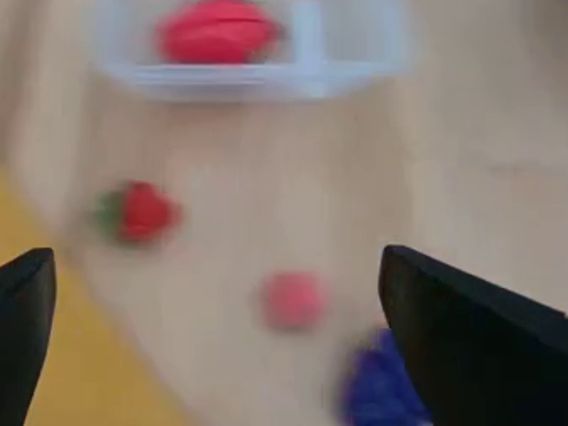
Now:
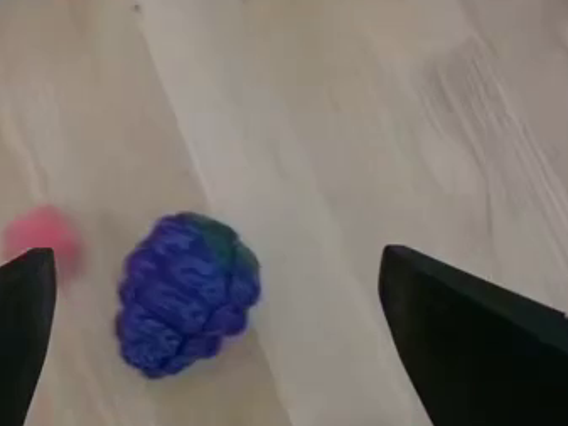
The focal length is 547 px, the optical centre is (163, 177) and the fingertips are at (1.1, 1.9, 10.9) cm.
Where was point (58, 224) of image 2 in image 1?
[314, 287]
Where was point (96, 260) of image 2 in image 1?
[330, 325]
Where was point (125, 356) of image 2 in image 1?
[341, 411]
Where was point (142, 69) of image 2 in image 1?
[400, 198]
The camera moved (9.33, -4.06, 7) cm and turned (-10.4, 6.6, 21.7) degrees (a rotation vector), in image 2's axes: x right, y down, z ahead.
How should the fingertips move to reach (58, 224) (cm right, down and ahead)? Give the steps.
Same point in image 1: (314, 287)
Lens distortion: small
With the camera's turn undone = (314, 287) rotated by (10.4, -6.6, -21.7) degrees = (258, 138)
Disparity in x = 258 − 58 = 200 px
Pixels from centre = 258 − 163 = 95 px
Depth = (focal length × move right − pixels from centre × move ahead) ÷ disparity = (547 × 9.33 − 95 × 7) ÷ 200 = (5103.51 − 665) ÷ 200 = 4438.51 ÷ 200 = 22.2 cm
Right of the camera = (x − centre x) × depth ÷ focal length = (58 − 163) × 22.2 ÷ 547 = -4.3 cm
Down from the camera = (y − centre y) × depth ÷ focal length = (224 − 177) × 22.2 ÷ 547 = 1.9 cm
Offset = (right, down, depth) − fingertips = (-4.3, 1.9, 22.2) − (1.1, 1.9, 10.9) = (-5.4, 0.0, 11.3) cm
Between the fingers? no
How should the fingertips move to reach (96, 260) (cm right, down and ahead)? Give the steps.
Same point in image 1: (330, 325)
Lens distortion: small
With the camera's turn undone = (330, 325) rotated by (10.4, -6.6, -21.7) degrees = (284, 165)
Disparity in x = 284 − 96 = 188 px
Pixels from centre = 284 − 163 = 121 px
Depth = (focal length × move right − pixels from centre × move ahead) ÷ disparity = (547 × 9.33 − 121 × 7) ÷ 188 = (5103.51 − 847) ÷ 188 = 4256.51 ÷ 188 = 22.6 cm
Right of the camera = (x − centre x) × depth ÷ focal length = (96 − 163) × 22.6 ÷ 547 = -2.8 cm
Down from the camera = (y − centre y) × depth ÷ focal length = (260 − 177) × 22.6 ÷ 547 = 3.4 cm
Offset = (right, down, depth) − fingertips = (-2.8, 3.4, 22.6) − (1.1, 1.9, 10.9) = (-3.9, 1.5, 11.7) cm
Between the fingers? no
